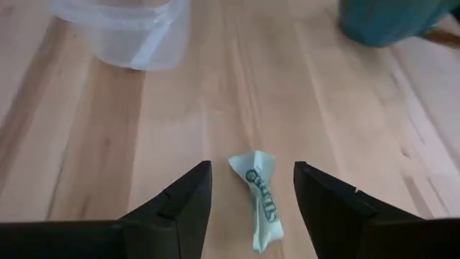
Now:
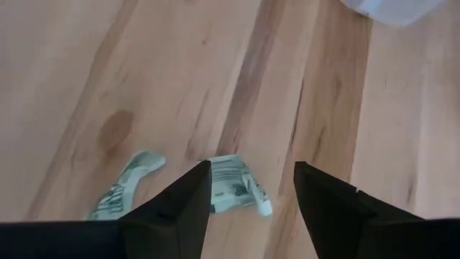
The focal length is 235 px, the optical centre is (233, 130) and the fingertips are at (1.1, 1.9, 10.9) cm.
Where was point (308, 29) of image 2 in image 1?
[75, 96]
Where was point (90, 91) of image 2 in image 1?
out of view
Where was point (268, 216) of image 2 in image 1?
out of view
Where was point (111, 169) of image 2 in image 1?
out of view
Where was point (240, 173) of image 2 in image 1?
out of view
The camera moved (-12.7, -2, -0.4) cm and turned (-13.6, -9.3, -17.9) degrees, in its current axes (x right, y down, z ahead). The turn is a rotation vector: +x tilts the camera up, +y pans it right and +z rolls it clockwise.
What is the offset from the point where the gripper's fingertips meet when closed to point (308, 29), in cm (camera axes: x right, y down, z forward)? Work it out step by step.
In image 1: (75, 96)
Lens distortion: small
Without the rotation = (75, 96) rotated by (13.6, 9.3, 17.9) degrees = (140, 0)
Parallax in x = 140 - 308 = -168 px
Pixels from centre = 140 - 233 = -93 px
Depth = (focal length · move right - pixels from centre · move ahead) / parallax = (235 · (-12.7) - (-93) · (-0.4)) / (-168) = (-2984.5 - 37.2) / (-168) = -3021.7 / (-168) = 18.0 cm
Right of the camera = (x - centre x) · depth / focal length = (308 - 233) · 18.0 / 235 = 5.7 cm
Down from the camera = (y - centre y) · depth / focal length = (29 - 130) · 18.0 / 235 = -7.7 cm
From the fingertips = (right, down, depth) - fingertips = (5.7, -7.7, 18.0) - (1.1, 1.9, 10.9) = (4.6, -9.6, 7.1) cm
Would the fingertips close on that exact spot? no
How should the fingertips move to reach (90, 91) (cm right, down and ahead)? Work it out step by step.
In image 1: out of view, so can't triangulate
Depth ≈ 15.6 cm
Right of the camera ≈ -9.6 cm
Down from the camera ≈ -2.7 cm
From the fingertips = (right, down, depth) - fingertips = (-9.6, -2.7, 15.6) - (1.1, 1.9, 10.9) = (-10.7, -4.6, 4.7) cm
Would the fingertips close on that exact spot? no
